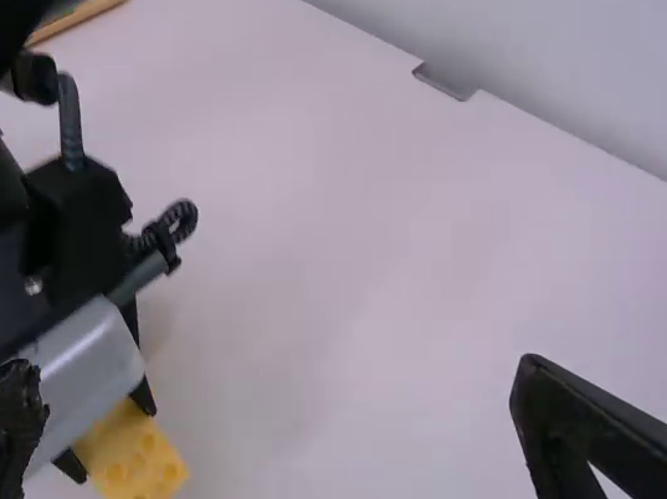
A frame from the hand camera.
claw alignment to the yellow block @ (127, 454) = left 6.3 centimetres; down 11.1 centimetres
gripper advance to level with the yellow block @ (127, 454) = 6.7 centimetres
